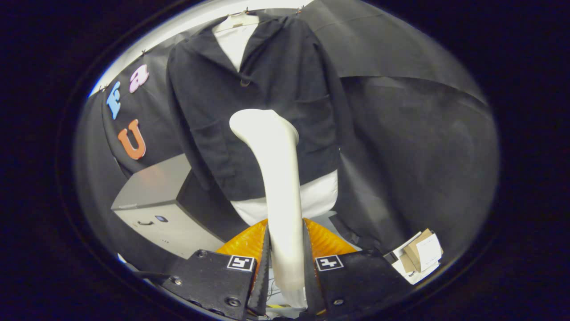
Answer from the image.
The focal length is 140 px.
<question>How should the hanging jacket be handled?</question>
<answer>Handle it gently so that it doesn't slip off its hanger or get creased.</answer>
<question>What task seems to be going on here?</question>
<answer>The gripper seems to be moving a long, pale, curved object in front of a hanging jacket.</answer>
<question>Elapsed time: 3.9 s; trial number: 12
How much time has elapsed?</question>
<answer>The elapsed time is 3.9 s.</answer>
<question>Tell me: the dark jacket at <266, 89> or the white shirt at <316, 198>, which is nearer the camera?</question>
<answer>The dark jacket</answer>
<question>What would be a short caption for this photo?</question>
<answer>Gripper holding a white object near hanging clothes</answer>
